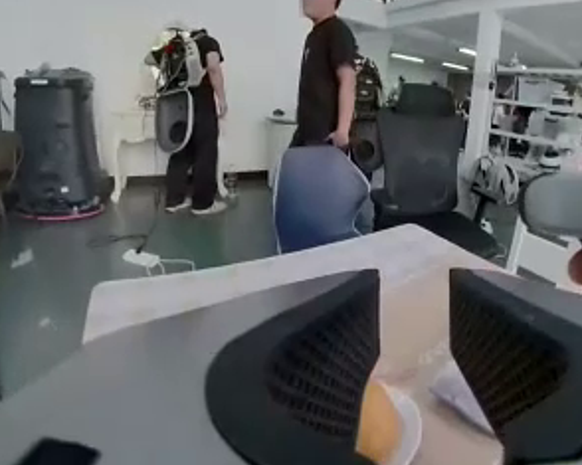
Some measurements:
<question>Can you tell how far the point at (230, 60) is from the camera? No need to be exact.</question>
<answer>257 centimetres.</answer>
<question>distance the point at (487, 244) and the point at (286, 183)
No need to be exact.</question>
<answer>98 centimetres.</answer>
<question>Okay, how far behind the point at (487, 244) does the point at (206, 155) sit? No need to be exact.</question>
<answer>106 centimetres.</answer>
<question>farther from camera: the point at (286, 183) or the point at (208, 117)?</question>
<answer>The point at (208, 117).</answer>
